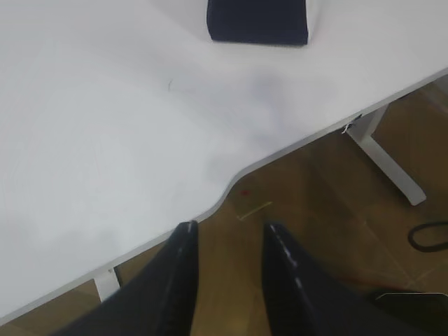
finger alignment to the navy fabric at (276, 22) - 6.5 cm to the right; 7.4 cm up
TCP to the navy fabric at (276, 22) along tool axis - 39.8 cm
